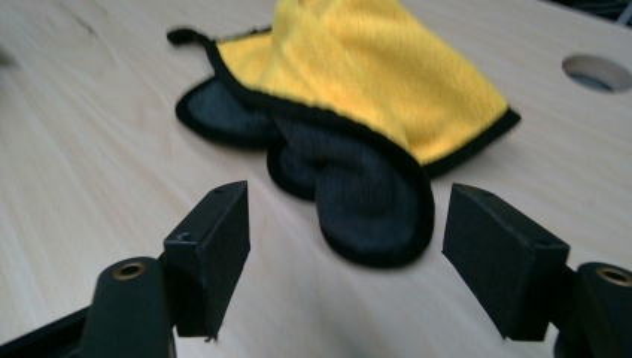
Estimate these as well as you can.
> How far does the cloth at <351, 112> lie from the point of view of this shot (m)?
about 0.186 metres
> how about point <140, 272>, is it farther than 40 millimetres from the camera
yes
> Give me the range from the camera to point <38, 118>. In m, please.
about 0.235 metres
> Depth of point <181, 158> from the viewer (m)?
about 0.208 metres
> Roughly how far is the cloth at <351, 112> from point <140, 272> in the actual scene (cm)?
about 14.6 centimetres
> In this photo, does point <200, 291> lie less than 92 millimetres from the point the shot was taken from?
yes
